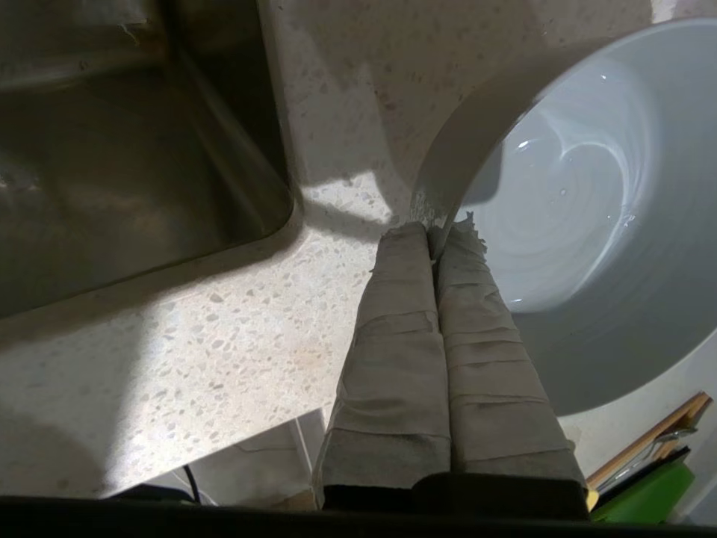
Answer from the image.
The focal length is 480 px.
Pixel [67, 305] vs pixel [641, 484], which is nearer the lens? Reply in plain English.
The nearer one is pixel [67, 305].
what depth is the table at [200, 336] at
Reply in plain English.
19.3 centimetres or so.
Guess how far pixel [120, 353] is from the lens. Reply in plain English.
Depth: 18.1 centimetres.
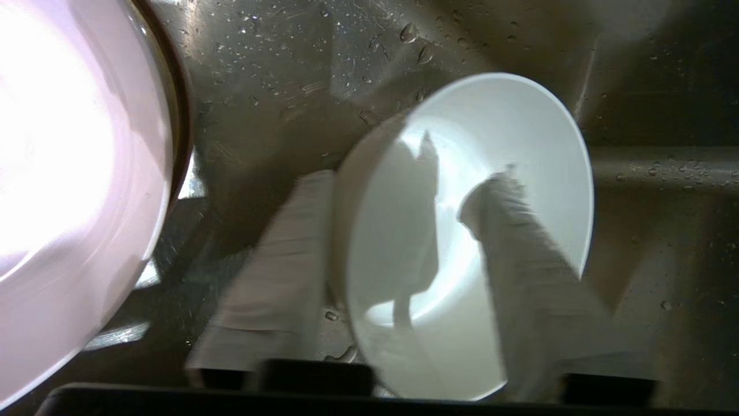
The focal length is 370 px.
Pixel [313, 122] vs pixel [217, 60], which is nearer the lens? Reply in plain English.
The nearer one is pixel [217, 60].
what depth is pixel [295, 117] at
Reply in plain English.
15.5 centimetres or so.
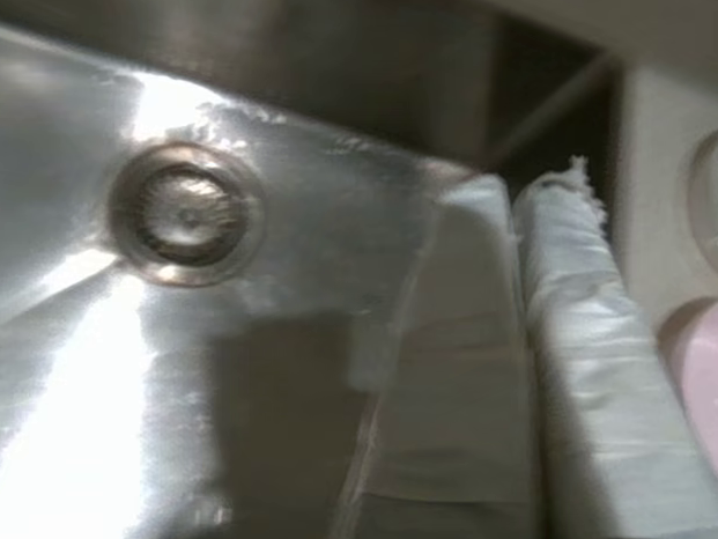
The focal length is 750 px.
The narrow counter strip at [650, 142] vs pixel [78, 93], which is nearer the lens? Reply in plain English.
The nearer one is the narrow counter strip at [650, 142].
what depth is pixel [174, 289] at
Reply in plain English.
58.5 centimetres or so.
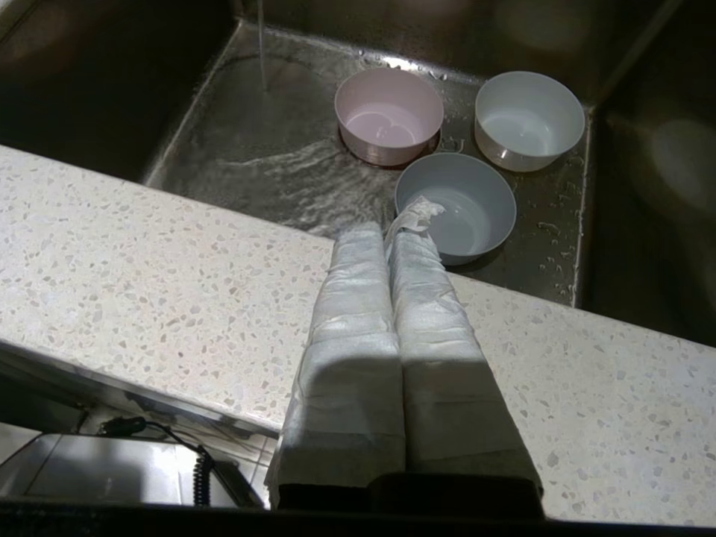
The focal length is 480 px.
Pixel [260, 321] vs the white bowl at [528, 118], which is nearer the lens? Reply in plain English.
The nearer one is pixel [260, 321].
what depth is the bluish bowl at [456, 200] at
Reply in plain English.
52.2 centimetres or so.
